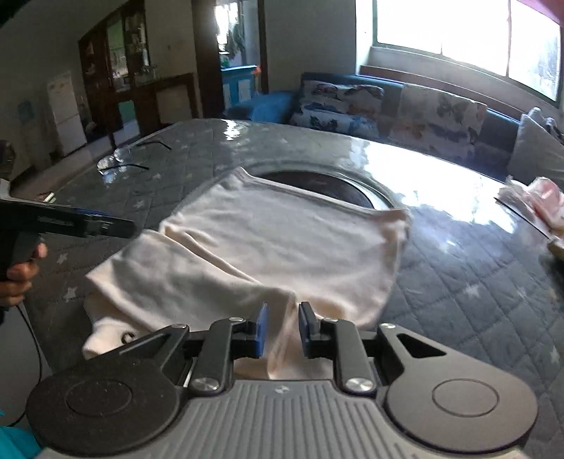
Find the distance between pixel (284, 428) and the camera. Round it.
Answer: 4 centimeters.
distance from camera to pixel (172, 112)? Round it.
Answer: 265 centimeters.
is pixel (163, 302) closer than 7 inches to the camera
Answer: No.
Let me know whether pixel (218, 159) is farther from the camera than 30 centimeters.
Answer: Yes.
